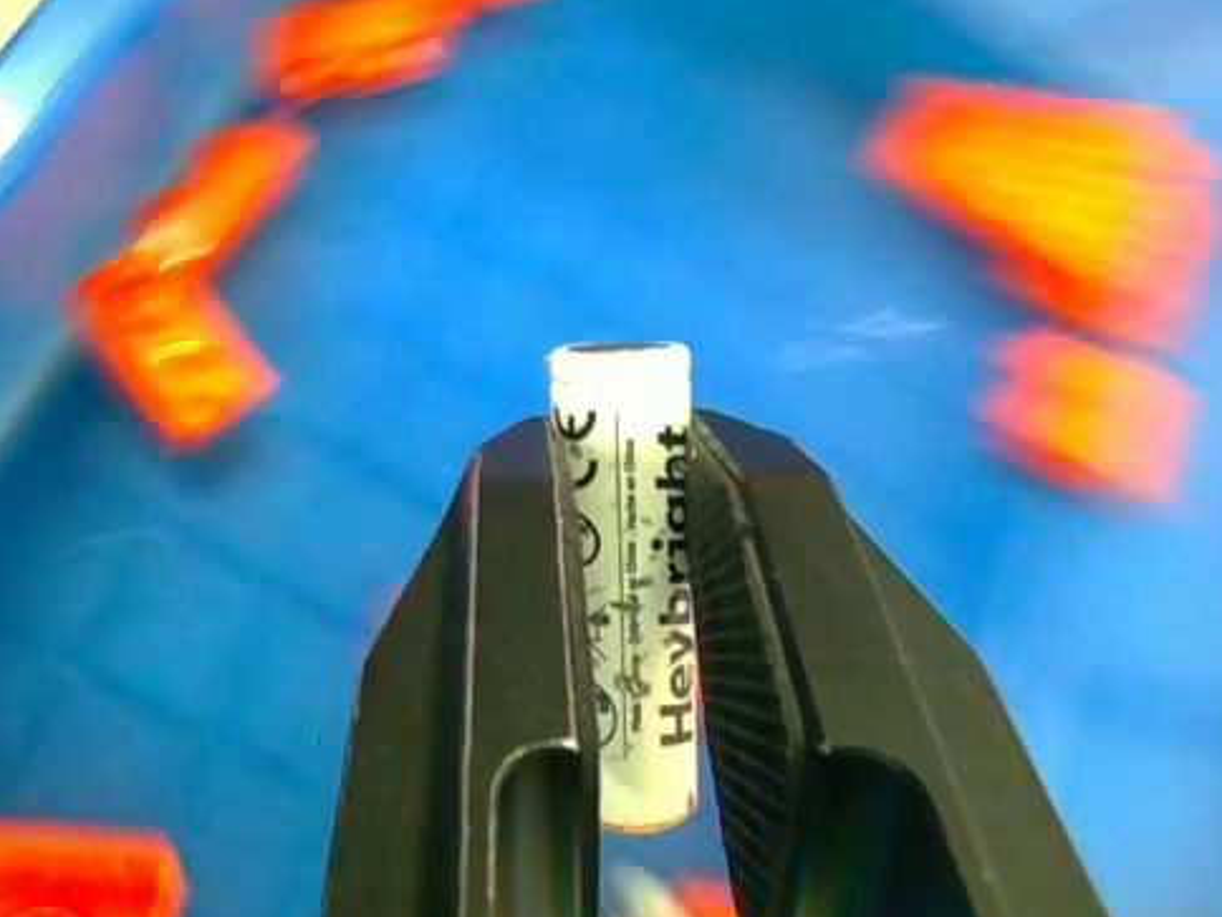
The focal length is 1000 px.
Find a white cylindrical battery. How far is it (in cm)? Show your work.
Pixel: (632, 584)
Edge pixels: (620, 347), (629, 832)
Size in pixels = sqrt((629 - 620)^2 + (832 - 347)^2) = 485 px
True size ≈ 4.6 cm
Distance from the camera = focal length * true size / size in pixels = 1000 * 4.6 / 485 = 9.5 cm
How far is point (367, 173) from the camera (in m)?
0.195
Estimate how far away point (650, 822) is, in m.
0.094
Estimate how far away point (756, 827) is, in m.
0.066
